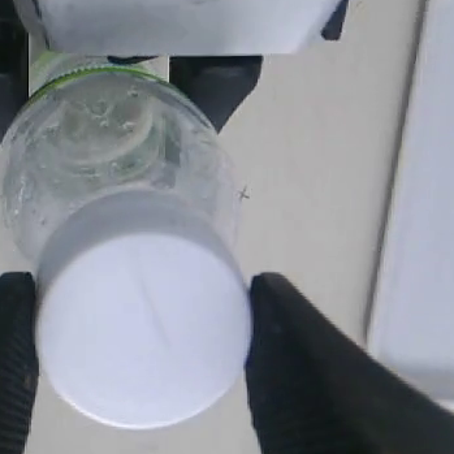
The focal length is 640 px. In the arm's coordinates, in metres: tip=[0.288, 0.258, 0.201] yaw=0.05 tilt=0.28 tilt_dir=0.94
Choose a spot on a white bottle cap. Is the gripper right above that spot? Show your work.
White bottle cap: at (141, 325)
Where the gripper would land: (54, 147)
Offset right in the image ~ -0.005 m, ignoring height (the point only appears right of the landing spot because of the viewpoint)
Offset up in the image ~ 0.009 m, ignoring height (the point only appears below the landing spot because of the viewpoint)
Image right, in the arm's axes = (cos(yaw), sin(yaw)) = (cos(0.05), sin(0.05)) = (0.999, 0.050)
Image up, in the arm's axes = (-sin(yaw), cos(yaw)) = (-0.050, 0.999)
Move = offset right * image right + offset up * image up = -0.005 * (0.999, 0.050) + 0.009 * (-0.050, 0.999) = (-0.005, 0.009) m
Goal = tip + move = (0.288, 0.258) + (-0.005, 0.009) = (0.283, 0.267) m
Length of the move = sqrt((-0.005)**2 + 0.009**2) = 0.010 m
Lined up (within 0.02 m)? 0.010 < 0.02, so yes
